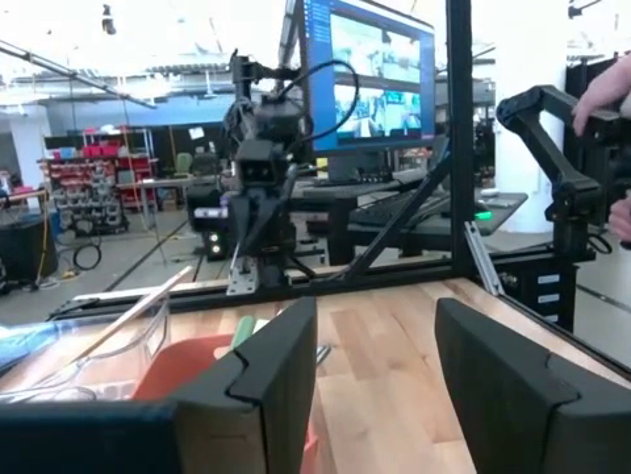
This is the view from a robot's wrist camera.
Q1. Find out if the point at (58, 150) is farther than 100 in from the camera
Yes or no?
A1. Yes

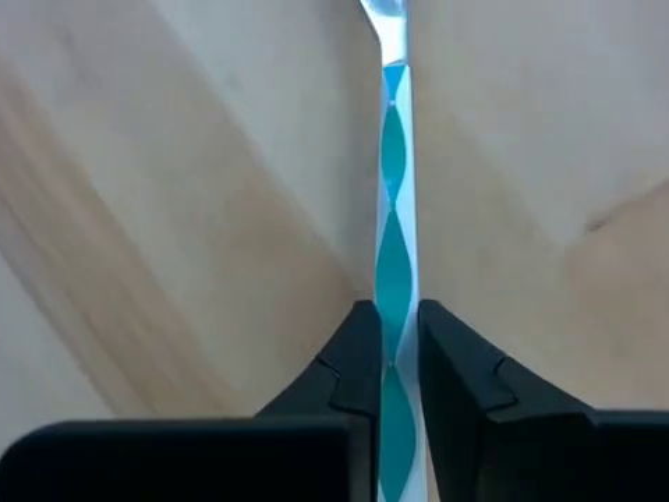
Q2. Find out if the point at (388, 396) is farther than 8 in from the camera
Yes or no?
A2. No

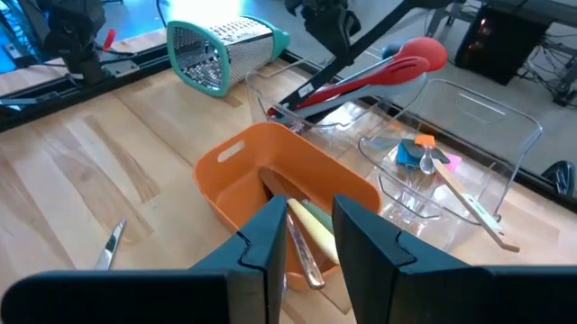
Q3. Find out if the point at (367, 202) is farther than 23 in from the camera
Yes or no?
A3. No

